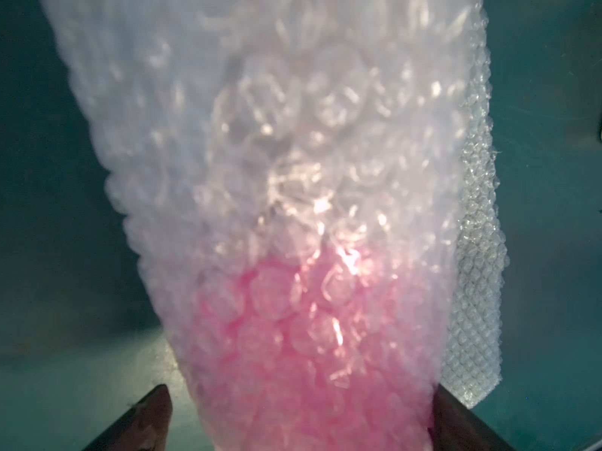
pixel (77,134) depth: 4 inches
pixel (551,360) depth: 10 inches
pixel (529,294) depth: 9 inches
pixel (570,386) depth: 11 inches
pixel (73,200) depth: 4 inches
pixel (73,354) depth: 4 inches
